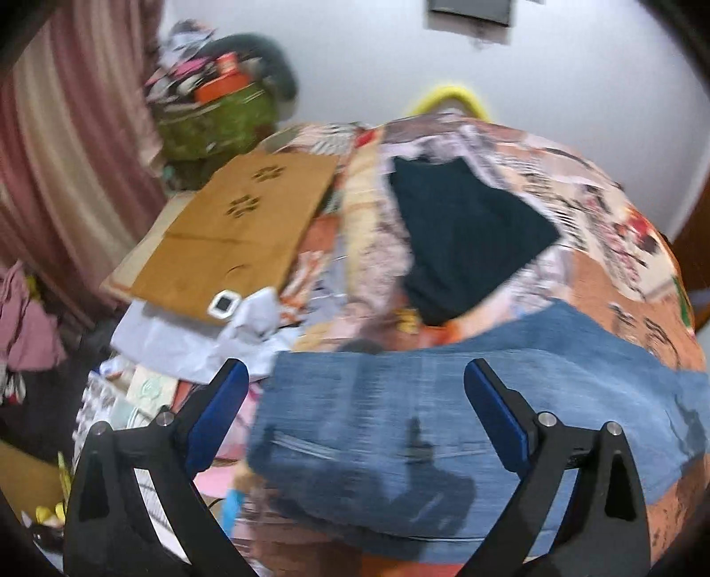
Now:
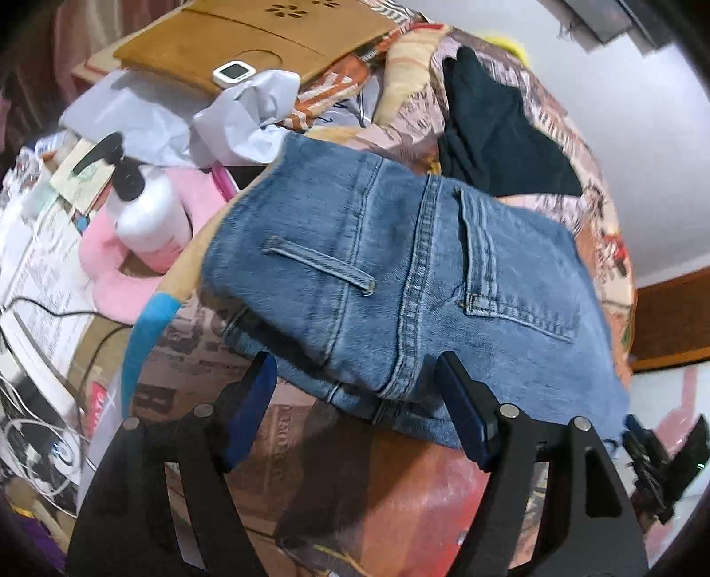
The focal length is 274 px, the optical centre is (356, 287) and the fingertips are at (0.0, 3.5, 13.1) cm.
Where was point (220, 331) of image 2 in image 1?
[270, 506]
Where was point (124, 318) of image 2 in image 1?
[220, 497]
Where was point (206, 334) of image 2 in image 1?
[264, 508]
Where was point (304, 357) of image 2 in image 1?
[312, 516]
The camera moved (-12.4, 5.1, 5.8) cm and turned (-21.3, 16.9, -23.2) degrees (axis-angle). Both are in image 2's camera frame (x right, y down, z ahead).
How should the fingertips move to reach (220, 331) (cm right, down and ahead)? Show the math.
Same point in image 1: (270, 506)
Lens distortion: too large to triangulate
Estimated depth: about 14.6 cm
Right of the camera: about -8.0 cm
Down from the camera: about 2.6 cm
From the fingertips = (right, down, depth) - fingertips = (-8.0, 2.6, 14.6) - (0.0, 3.5, 13.1) = (-8.0, -0.9, 1.5) cm
Between the fingers? no
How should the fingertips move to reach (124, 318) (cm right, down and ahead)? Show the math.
Same point in image 1: (220, 497)
Lens distortion: too large to triangulate
Estimated depth: about 20.2 cm
Right of the camera: about -23.5 cm
Down from the camera: about 3.2 cm
From the fingertips = (right, down, depth) - fingertips = (-23.5, 3.2, 20.2) - (0.0, 3.5, 13.1) = (-23.5, -0.3, 7.1) cm
Between the fingers? no
